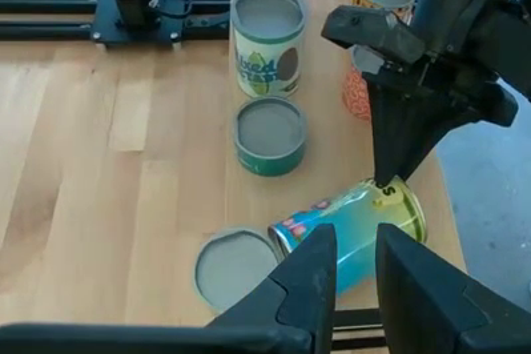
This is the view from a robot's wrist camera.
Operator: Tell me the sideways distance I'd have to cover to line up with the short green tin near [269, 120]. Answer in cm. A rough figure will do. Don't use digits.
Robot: Left five centimetres
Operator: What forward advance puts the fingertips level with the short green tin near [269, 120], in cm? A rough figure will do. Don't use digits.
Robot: Twenty-seven centimetres
